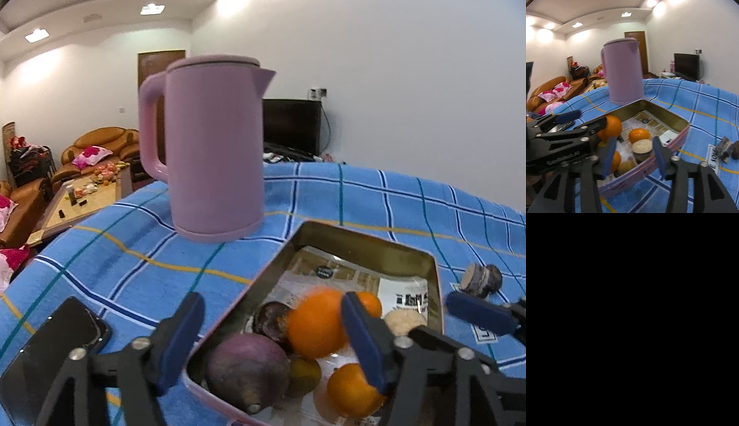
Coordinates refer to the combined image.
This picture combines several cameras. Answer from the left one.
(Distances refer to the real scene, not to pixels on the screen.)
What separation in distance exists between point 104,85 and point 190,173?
418.3 cm

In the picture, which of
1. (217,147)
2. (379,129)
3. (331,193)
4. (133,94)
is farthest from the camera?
(133,94)

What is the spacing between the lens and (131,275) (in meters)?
0.221

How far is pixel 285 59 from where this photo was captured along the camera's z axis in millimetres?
1852

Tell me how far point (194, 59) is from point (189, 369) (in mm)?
276

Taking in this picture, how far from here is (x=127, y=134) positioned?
3.061m

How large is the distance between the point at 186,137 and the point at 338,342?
0.246 metres

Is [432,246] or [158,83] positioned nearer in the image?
[158,83]

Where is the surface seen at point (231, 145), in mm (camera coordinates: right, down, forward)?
(-35, -77, 257)

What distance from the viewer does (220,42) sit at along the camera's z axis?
258.1 centimetres

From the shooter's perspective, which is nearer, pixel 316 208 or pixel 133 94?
pixel 316 208

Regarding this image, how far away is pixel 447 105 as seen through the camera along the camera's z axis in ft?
3.104

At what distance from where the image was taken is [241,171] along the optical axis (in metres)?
0.277

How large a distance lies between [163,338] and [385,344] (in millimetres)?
82

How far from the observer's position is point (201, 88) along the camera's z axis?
22.0 centimetres

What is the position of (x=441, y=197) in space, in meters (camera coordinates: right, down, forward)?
(0.328, -0.037, 0.342)

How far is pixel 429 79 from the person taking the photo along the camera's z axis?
38.39 inches
